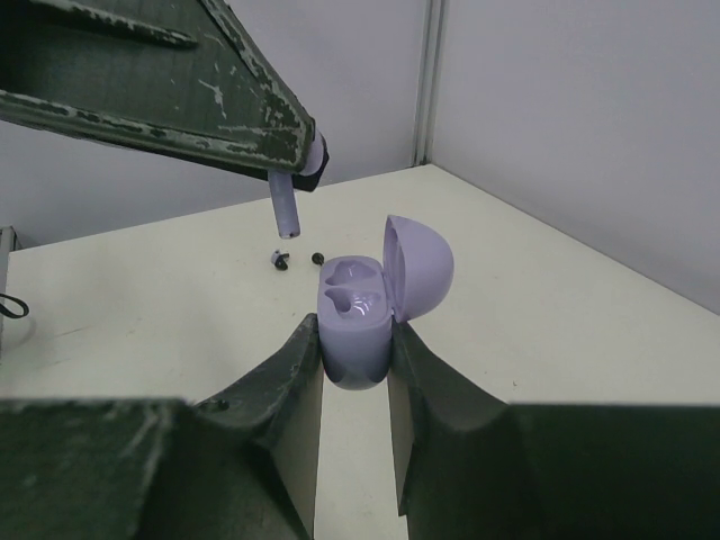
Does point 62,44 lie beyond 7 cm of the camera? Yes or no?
Yes.
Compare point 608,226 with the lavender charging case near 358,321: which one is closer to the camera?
Pretty sure it's the lavender charging case near 358,321.
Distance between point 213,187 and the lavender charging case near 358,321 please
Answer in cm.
Roughly 69.5 cm.
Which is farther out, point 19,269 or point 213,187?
Point 213,187, I'd say.
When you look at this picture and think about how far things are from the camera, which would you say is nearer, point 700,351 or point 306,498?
Point 306,498 is the nearer one.
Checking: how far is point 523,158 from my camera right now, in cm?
71.6 cm.
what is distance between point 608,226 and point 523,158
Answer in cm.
Straight line: 17.7 cm.
